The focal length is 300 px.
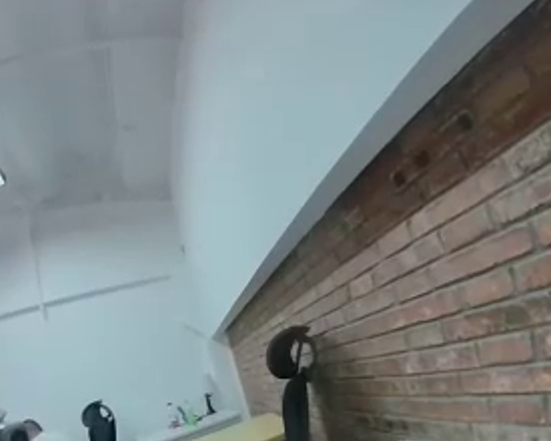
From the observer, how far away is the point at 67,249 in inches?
102.42

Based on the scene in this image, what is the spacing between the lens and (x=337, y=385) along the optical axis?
91.1cm

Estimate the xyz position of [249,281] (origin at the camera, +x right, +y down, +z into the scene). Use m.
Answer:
(-0.109, 0.245, 1.237)

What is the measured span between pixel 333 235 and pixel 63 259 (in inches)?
105.34

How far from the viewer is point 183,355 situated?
2427 mm

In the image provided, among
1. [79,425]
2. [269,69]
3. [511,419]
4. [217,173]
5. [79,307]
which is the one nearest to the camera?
[511,419]

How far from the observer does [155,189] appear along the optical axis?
3149 mm

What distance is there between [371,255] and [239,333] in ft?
5.05

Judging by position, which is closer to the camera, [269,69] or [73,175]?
[269,69]

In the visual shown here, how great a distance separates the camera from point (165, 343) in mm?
2437

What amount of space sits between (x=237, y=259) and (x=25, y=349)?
7.441ft

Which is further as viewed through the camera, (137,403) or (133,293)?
(133,293)

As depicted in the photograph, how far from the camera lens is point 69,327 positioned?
2.26 m

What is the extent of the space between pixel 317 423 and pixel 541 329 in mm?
1027

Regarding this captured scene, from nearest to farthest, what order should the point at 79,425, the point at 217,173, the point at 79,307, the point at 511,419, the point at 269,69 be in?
the point at 511,419 < the point at 269,69 < the point at 217,173 < the point at 79,425 < the point at 79,307

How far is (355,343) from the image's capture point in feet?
2.68

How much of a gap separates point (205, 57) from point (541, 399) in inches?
68.40

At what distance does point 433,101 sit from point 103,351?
276.1 cm

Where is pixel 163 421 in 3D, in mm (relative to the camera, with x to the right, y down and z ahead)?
(-998, 1606, 2087)

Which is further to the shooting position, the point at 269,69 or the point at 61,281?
the point at 61,281

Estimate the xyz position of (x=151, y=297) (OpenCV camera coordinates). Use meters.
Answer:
(-1.132, 0.640, 2.608)

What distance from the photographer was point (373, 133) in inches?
22.91

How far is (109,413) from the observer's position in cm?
182.2
